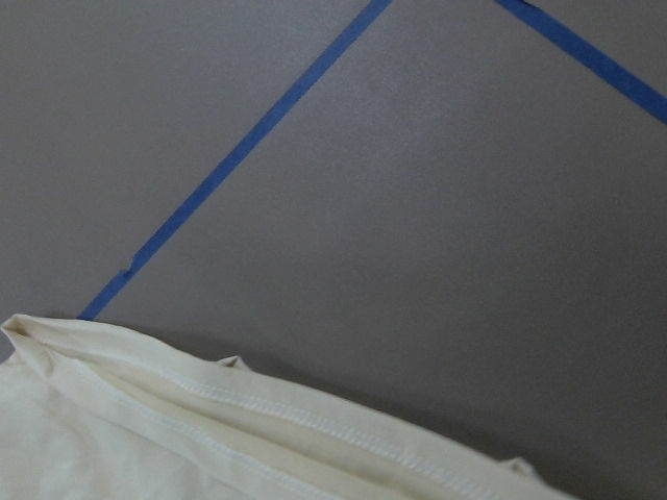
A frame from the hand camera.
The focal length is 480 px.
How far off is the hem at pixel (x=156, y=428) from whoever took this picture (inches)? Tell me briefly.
The camera sees the hem at pixel (x=156, y=428) at a depth of 10.8 inches.
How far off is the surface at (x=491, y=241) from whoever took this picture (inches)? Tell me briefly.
The camera sees the surface at (x=491, y=241) at a depth of 9.3 inches.
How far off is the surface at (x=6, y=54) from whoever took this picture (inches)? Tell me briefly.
The camera sees the surface at (x=6, y=54) at a depth of 14.8 inches.
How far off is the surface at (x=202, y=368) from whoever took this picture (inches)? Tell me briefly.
The camera sees the surface at (x=202, y=368) at a depth of 10.7 inches.
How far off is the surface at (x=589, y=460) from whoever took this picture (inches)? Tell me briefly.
The camera sees the surface at (x=589, y=460) at a depth of 8.2 inches.
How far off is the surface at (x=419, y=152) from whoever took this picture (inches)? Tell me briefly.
The camera sees the surface at (x=419, y=152) at a depth of 10.0 inches.
